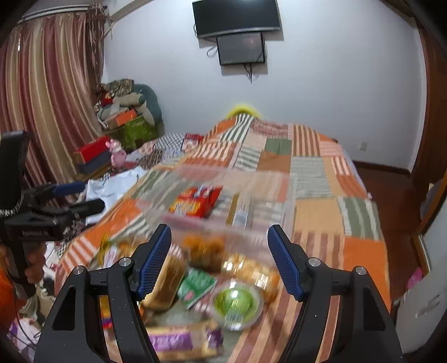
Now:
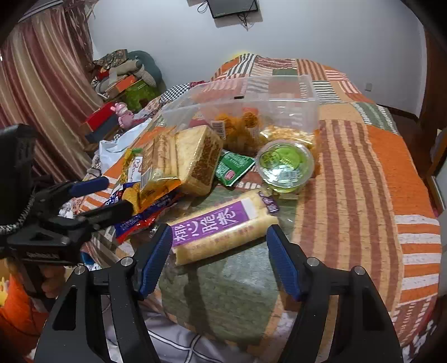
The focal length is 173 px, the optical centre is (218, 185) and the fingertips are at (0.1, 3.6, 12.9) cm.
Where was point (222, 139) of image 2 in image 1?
[187, 260]
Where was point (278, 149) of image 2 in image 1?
[232, 293]
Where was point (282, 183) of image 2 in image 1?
[227, 325]
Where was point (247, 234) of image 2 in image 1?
[190, 356]
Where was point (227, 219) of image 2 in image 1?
[176, 344]
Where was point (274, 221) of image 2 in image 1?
[212, 354]
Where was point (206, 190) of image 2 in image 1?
[167, 306]
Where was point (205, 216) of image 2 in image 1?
[161, 336]
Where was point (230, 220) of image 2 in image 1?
[179, 345]
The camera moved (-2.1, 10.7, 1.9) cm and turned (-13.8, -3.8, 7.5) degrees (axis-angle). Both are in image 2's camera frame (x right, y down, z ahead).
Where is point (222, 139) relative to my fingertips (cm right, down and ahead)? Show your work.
Same point in image 1: (187, 260)
Lens distortion: too large to triangulate
Estimated depth ≈ 21.1 cm
Right of the camera ≈ 0.5 cm
Down from the camera ≈ -5.8 cm
From the fingertips = (right, down, depth) − fingertips = (0.5, -5.8, 21.1) − (0.1, 3.6, 12.9) = (0.4, -9.4, 8.2) cm
Would the fingertips close on that exact spot? no
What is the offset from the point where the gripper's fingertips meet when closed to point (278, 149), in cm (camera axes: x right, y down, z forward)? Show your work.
Same point in image 1: (232, 293)
Lens distortion: too large to triangulate
Estimated depth ≈ 16.5 cm
Right of the camera ≈ 6.0 cm
Down from the camera ≈ -3.7 cm
From the fingertips = (right, down, depth) − fingertips = (6.0, -3.7, 16.5) − (0.1, 3.6, 12.9) = (5.9, -7.3, 3.6) cm
Would the fingertips close on that exact spot? no
